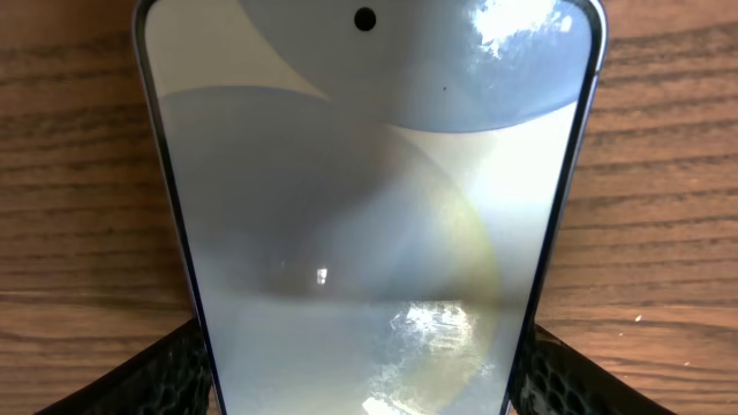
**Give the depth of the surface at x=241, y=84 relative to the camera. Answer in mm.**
61

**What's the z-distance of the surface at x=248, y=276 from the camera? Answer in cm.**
7.6

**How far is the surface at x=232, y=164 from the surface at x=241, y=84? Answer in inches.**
0.5

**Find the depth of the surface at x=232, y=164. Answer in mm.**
66

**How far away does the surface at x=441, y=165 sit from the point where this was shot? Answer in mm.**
65

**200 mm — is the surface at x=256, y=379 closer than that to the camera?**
Yep.

